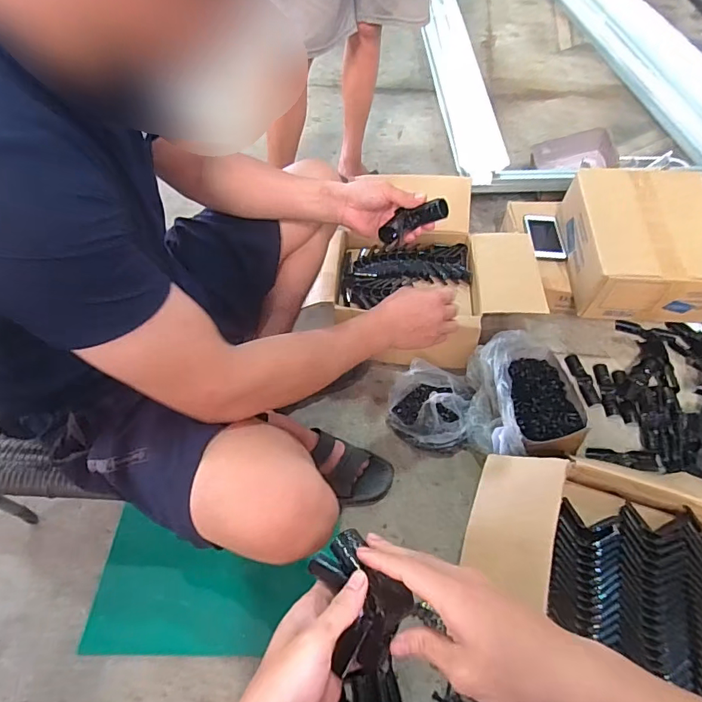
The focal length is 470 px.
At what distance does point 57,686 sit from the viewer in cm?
70.9

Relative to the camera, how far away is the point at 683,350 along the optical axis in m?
1.035

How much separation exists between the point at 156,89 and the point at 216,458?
456 mm

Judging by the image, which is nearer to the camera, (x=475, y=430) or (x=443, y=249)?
(x=475, y=430)

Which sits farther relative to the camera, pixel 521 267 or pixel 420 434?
pixel 521 267

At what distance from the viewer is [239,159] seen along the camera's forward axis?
747 mm

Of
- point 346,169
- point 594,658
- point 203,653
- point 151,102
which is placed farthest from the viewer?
point 346,169

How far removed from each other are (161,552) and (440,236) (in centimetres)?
89.4

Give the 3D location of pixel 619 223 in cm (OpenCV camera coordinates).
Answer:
(54.9, -26.1, 96.7)

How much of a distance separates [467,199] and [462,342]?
0.377 metres

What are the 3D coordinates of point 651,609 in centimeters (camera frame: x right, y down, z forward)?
(41.6, 35.8, 65.3)

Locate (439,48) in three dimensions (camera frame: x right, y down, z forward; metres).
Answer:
(0.321, -1.102, 1.721)

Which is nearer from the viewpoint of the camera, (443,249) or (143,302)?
(143,302)

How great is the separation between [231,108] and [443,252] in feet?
1.994

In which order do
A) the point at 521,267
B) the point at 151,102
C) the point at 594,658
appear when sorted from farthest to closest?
the point at 521,267 → the point at 151,102 → the point at 594,658

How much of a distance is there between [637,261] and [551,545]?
1.909 feet

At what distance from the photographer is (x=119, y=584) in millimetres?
797

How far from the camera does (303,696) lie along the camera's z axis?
31.0 centimetres

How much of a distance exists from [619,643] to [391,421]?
48.6 centimetres

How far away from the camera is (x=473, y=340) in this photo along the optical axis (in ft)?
3.220

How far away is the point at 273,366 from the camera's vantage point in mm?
516

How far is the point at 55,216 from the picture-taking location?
1.310 ft

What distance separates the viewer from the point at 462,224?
3.737 feet
